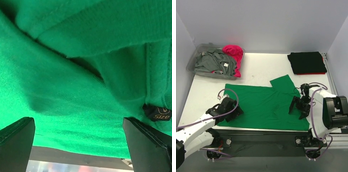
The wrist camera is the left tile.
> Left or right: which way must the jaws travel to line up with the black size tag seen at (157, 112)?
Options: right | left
right
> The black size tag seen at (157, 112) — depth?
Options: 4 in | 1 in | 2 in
4 in
